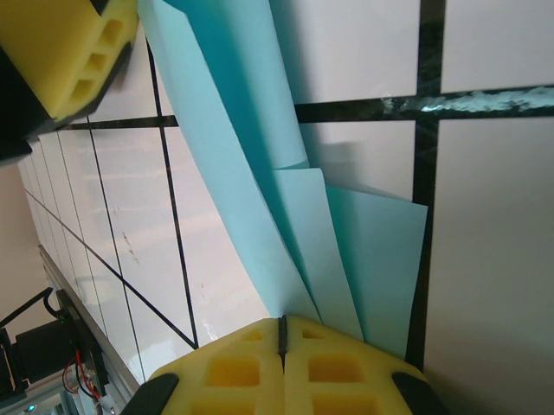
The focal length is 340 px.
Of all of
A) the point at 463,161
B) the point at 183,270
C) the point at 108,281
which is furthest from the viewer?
the point at 108,281

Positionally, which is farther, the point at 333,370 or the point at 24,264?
the point at 24,264

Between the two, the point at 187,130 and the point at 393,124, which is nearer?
the point at 393,124

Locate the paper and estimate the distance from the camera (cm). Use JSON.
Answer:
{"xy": [260, 156], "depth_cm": 7.8}

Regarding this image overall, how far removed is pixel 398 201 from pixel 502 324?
1.02 inches

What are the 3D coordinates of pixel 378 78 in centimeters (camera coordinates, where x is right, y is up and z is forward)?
(1.8, 2.4, 6.1)

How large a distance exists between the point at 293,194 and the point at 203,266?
2.69 inches

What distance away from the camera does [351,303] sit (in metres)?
0.076

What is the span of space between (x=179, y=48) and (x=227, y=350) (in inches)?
2.87

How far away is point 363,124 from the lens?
0.213 ft

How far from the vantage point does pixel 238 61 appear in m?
0.075

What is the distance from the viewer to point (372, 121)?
6.3cm

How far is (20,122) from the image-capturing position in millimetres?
121

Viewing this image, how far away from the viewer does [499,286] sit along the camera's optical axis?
0.177 ft

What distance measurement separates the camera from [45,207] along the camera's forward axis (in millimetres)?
447

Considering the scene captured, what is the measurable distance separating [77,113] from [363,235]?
118 millimetres

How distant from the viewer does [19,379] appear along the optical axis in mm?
389

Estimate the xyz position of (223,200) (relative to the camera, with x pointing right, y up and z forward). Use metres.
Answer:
(-0.015, 0.003, 0.095)
